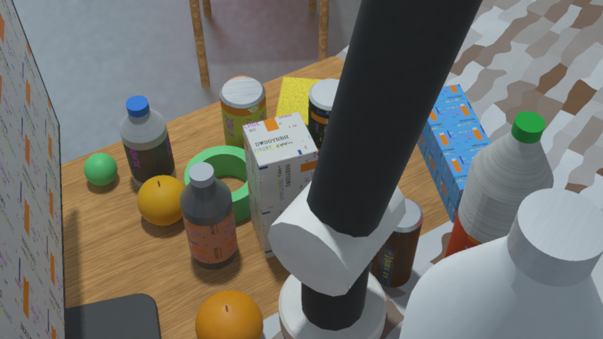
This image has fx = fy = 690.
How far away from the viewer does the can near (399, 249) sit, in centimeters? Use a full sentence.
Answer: The camera depth at the can near (399, 249) is 84.6 cm.
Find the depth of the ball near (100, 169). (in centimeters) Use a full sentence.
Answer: The ball near (100, 169) has a depth from the camera of 99.8 cm.
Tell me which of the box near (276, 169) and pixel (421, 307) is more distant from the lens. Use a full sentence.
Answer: Of the box near (276, 169) and pixel (421, 307), the more remote from the camera is the box near (276, 169).
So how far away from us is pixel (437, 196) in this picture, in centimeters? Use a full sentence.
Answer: The depth of pixel (437, 196) is 102.0 cm.
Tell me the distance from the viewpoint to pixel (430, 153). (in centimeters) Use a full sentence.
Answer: Along the camera's viewing axis, pixel (430, 153) is 103.2 cm out.
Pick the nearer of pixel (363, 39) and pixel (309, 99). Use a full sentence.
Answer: Out of pixel (363, 39) and pixel (309, 99), closest to the camera is pixel (363, 39).
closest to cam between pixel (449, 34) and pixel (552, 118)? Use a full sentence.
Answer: Out of pixel (449, 34) and pixel (552, 118), closest to the camera is pixel (449, 34).
